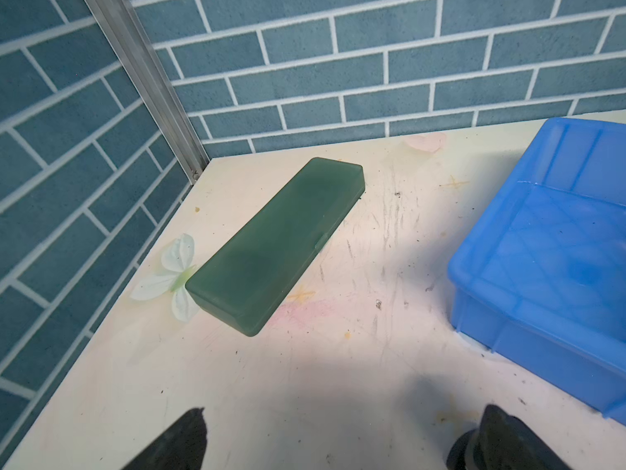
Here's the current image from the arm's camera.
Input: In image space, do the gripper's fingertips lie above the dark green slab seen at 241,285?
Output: No.
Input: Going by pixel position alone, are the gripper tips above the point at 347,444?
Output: Yes.
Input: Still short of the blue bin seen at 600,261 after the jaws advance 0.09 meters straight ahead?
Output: yes
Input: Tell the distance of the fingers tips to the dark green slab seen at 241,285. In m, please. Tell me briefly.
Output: Close to 0.146 meters.
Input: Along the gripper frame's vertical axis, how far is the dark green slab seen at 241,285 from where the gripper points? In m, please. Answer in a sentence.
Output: Move 0.031 meters down.
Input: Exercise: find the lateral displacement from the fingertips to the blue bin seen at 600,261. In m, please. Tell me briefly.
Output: 0.195 meters to the right.
